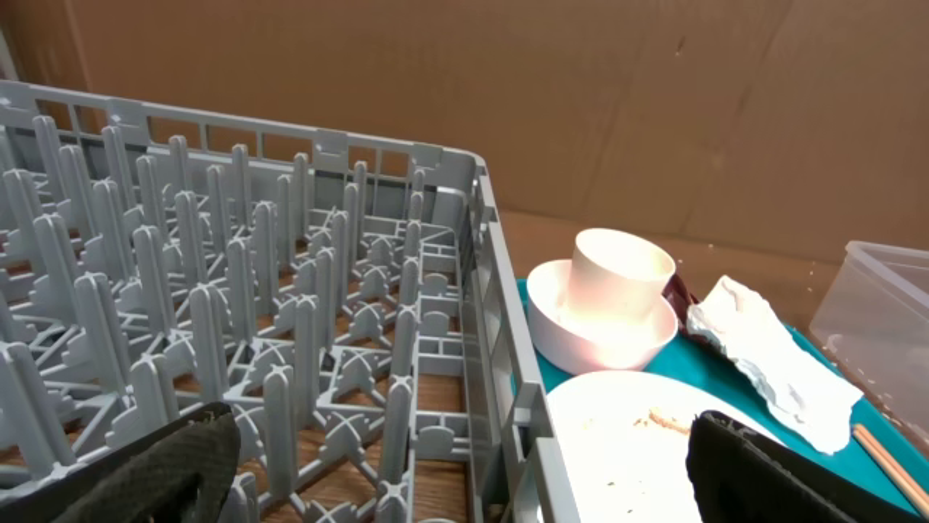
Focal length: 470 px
**Question:** Tell me which is closer to the gripper's fingertips, the plate located at column 624, row 411 or the teal tray located at column 682, row 362.
**Answer:** plate

**Question:** Robot gripper question: is the napkin located at column 810, row 398 within 29 cm of the fingertips in a straight line? Reply YES or NO.
**Answer:** NO

